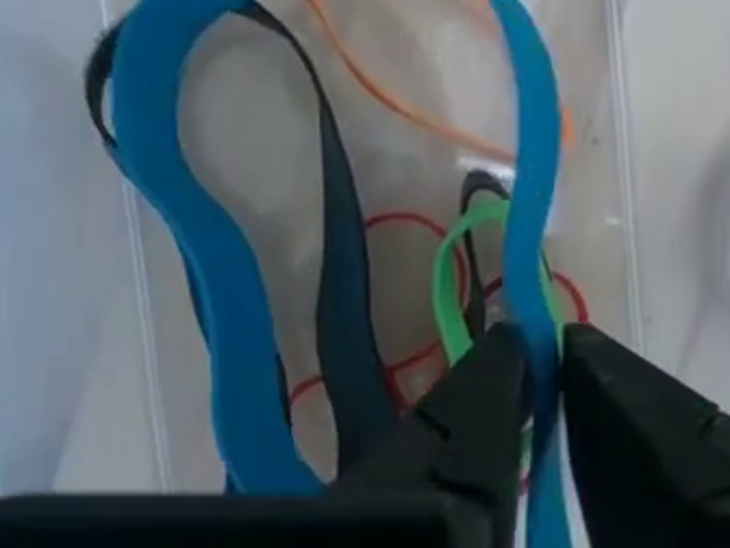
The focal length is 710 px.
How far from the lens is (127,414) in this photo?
17.3 centimetres

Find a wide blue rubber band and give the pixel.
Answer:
[216, 162]

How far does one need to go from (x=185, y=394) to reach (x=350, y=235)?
5.3 centimetres

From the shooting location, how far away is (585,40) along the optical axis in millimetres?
163

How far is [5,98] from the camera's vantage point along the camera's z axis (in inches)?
6.51

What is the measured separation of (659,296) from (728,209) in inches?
1.13

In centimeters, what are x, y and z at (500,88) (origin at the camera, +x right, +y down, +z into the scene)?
(3.3, -4.5, 16.4)

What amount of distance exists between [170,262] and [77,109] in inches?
1.56

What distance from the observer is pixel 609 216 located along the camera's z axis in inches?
6.58

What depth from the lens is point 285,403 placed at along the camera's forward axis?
0.544ft

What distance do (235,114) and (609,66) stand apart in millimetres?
90

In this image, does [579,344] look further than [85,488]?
No

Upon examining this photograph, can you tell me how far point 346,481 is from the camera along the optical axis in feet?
0.209

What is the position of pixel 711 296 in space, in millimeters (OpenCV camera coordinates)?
(88, 6, 169)

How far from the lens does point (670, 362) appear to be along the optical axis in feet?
0.562

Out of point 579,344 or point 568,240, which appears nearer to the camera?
point 579,344

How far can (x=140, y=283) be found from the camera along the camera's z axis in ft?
0.557
